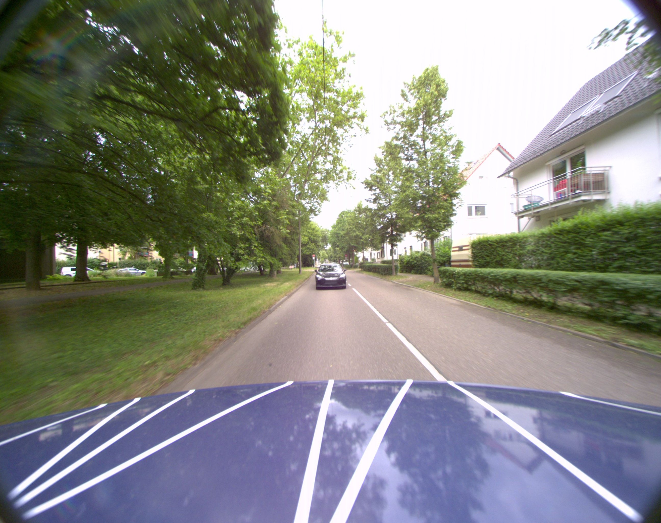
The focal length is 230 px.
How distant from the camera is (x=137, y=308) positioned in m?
9.10

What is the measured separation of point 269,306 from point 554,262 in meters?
11.0

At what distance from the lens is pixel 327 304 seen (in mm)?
9404

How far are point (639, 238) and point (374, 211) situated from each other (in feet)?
48.2

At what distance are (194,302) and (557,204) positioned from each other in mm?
16822

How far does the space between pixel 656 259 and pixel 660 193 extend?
4.10m

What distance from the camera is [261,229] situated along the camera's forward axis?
685 inches

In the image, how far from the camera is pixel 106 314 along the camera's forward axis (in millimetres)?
8041

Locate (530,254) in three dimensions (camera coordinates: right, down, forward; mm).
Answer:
(8541, -416, 10002)

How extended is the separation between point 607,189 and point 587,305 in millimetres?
8603

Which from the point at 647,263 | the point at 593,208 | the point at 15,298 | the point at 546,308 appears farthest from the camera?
the point at 15,298

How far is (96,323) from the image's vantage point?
22.9ft

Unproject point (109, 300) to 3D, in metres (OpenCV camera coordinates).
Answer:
(-10.62, 1.72, 11.08)

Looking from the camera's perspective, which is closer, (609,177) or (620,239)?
(620,239)

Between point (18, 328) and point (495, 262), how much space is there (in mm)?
18389

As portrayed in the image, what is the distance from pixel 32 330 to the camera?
650cm

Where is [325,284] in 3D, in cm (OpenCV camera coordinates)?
(-39, 116, 1309)

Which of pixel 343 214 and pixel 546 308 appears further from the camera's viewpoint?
pixel 343 214

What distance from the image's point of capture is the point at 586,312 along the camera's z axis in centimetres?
513

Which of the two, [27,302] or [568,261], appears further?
[27,302]

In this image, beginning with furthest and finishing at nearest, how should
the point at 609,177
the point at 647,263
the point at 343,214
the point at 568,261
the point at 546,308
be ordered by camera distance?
the point at 343,214 → the point at 609,177 → the point at 568,261 → the point at 647,263 → the point at 546,308

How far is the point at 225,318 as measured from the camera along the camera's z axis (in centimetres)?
695

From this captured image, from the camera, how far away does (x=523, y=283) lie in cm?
628
